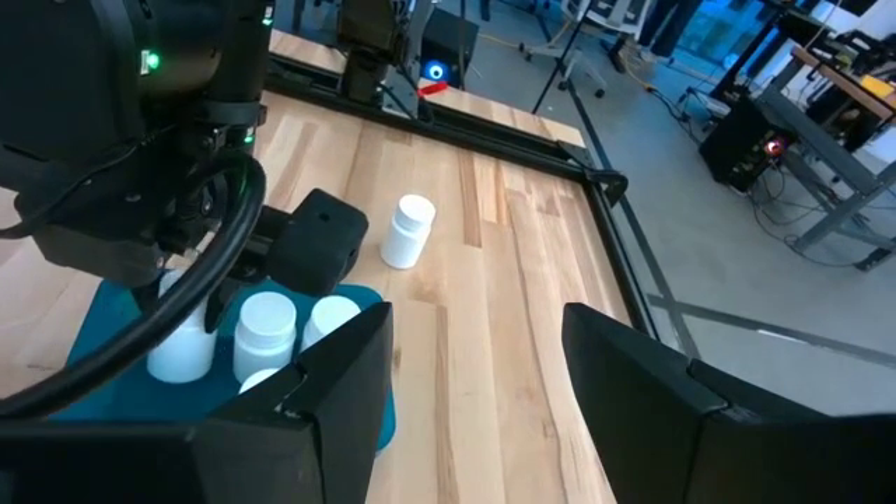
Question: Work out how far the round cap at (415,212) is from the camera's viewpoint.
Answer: 43.2 cm

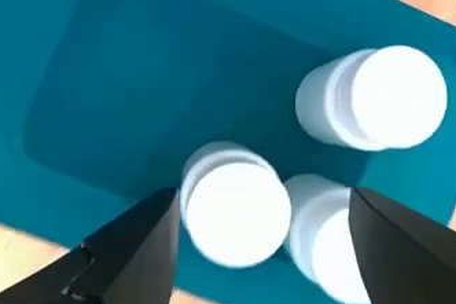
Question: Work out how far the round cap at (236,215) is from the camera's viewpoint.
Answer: 15.1 cm

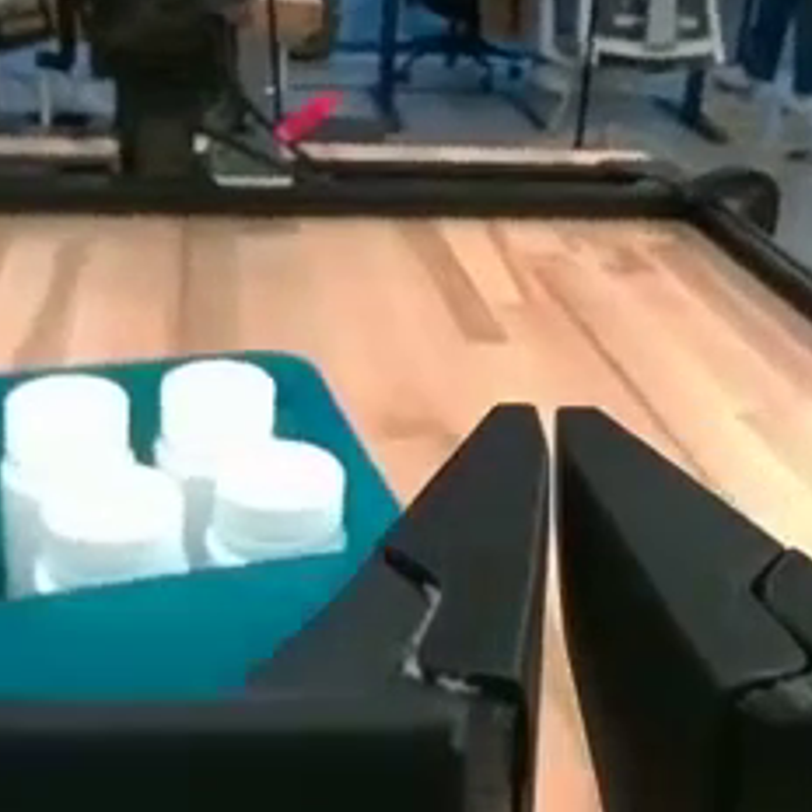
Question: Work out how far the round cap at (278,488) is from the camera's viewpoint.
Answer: 31.3 cm

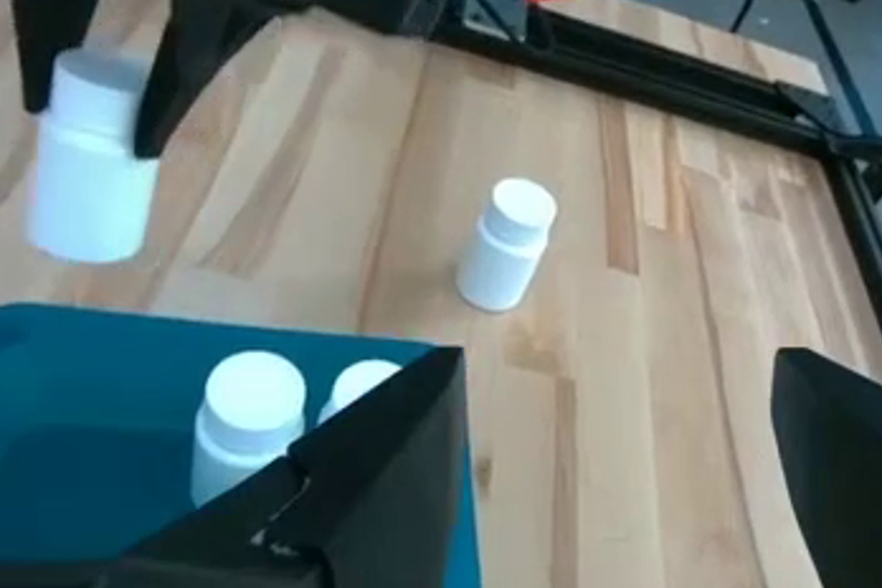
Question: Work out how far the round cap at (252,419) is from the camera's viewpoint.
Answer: 30.0 cm

